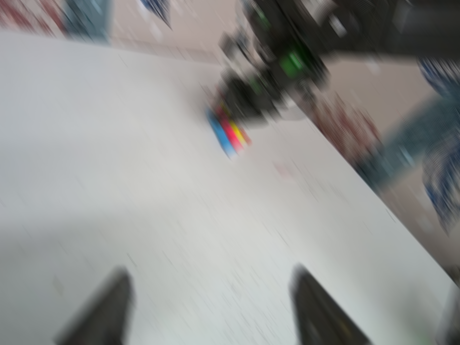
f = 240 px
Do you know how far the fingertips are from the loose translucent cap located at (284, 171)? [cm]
42.3
